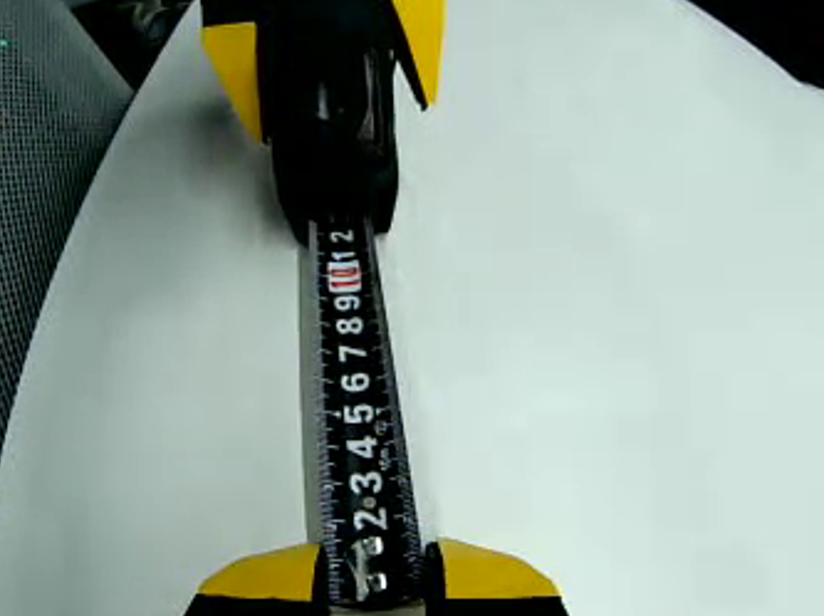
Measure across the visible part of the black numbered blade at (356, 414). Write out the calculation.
True size ≈ 2.1 cm
Edge pixels: (318, 420), (396, 409)
Size in pixels = √((396 - 318)² + (420 - 409)²) = 79 px
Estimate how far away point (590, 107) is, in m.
0.25
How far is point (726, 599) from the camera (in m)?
0.10
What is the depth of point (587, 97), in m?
0.25
